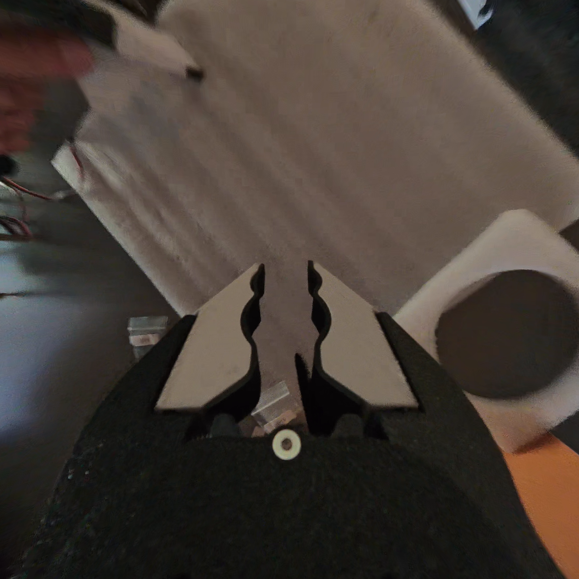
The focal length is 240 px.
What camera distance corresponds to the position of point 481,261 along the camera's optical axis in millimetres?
157

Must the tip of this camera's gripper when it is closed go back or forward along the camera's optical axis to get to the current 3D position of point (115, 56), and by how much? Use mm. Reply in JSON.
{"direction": "forward", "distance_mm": 47}

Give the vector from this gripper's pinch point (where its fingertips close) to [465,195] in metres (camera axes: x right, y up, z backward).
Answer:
(0.120, 0.048, -0.012)

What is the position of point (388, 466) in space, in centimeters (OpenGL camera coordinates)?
(2.0, -3.5, -4.8)

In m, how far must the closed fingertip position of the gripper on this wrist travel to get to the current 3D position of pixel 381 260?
0.07

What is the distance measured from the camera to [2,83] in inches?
6.01

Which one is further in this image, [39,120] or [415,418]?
[39,120]

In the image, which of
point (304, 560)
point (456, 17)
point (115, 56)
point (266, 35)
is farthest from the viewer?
point (115, 56)

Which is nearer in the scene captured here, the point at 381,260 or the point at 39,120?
the point at 381,260

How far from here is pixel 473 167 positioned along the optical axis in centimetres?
16.2

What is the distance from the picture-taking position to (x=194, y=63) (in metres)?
0.18

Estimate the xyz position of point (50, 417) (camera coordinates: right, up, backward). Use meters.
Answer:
(-0.260, -0.140, -0.264)

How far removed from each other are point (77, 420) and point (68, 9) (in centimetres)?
32.9

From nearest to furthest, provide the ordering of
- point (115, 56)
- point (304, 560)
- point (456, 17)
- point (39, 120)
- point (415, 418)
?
point (304, 560), point (415, 418), point (456, 17), point (115, 56), point (39, 120)

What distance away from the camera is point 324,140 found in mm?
178

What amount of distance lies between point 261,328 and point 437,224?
0.15 m

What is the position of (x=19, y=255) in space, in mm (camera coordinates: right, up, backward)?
(-275, 35, -247)

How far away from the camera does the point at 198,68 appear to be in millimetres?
182

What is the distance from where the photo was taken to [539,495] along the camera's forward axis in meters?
0.14

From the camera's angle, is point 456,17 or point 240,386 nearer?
point 240,386

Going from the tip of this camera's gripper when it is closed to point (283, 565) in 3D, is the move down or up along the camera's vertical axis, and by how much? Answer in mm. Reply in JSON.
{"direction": "down", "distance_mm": 57}

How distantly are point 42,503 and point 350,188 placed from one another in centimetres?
47.6

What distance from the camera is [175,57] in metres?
0.16

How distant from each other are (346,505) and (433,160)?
19.7 cm

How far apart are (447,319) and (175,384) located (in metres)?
0.18

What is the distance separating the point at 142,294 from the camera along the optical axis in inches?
8.83

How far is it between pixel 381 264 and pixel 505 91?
0.424 ft
